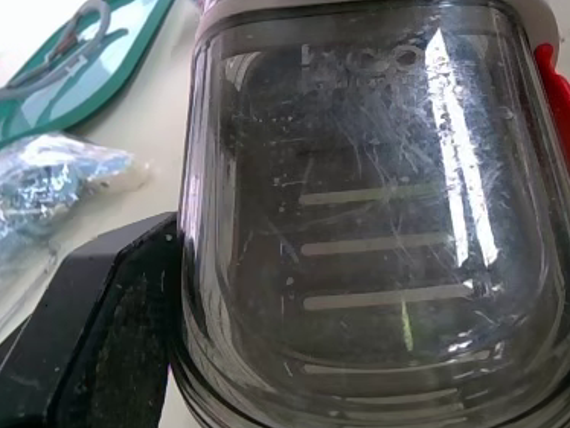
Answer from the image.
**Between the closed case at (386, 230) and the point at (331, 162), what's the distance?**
13 millimeters

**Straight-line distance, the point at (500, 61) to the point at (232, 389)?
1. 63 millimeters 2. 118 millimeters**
1.

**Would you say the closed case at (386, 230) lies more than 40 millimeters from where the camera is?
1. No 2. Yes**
2.

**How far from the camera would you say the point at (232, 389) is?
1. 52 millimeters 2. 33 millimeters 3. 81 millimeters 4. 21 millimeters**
3.

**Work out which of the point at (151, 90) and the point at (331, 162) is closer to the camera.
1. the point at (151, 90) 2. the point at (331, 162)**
2.

